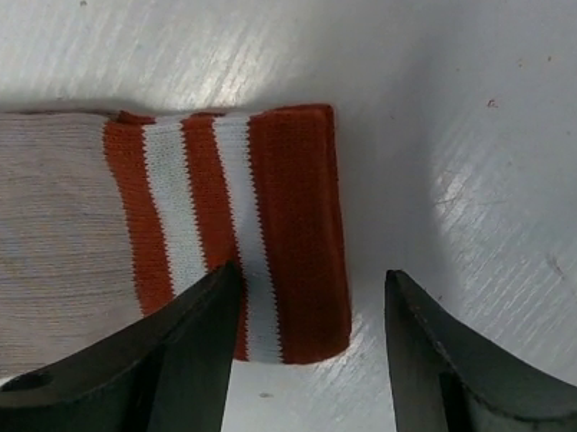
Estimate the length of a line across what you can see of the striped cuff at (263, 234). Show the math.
Real size ~ 5.7 cm
Endpoints: (133, 246), (340, 228)
Size in pixels = sqrt((340 - 133)**2 + (246 - 228)**2) = 208 px
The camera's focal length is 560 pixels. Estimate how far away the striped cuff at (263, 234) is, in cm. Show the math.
Depth = focal length * real size / size in pixels = 560 * 5.7 / 208 = 15.3 cm
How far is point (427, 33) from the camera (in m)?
0.14
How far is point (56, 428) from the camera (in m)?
0.05
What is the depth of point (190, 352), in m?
0.10
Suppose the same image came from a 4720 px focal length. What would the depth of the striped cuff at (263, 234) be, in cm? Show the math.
Depth = focal length * real size / size in pixels = 4720 * 5.7 / 208 = 129.3 cm
